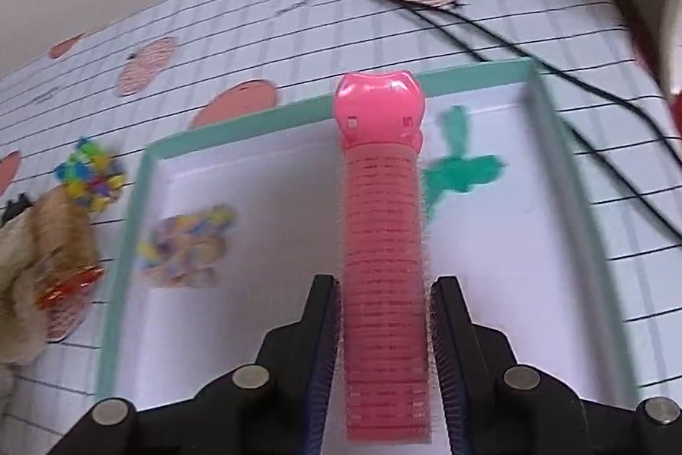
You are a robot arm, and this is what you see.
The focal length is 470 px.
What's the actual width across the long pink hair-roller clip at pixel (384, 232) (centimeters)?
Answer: 2.1 cm
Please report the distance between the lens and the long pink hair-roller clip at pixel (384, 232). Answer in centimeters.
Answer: 12.1 cm
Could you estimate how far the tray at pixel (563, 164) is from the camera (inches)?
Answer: 7.8 in
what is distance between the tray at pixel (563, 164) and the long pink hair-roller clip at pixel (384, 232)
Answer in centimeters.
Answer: 11.2 cm
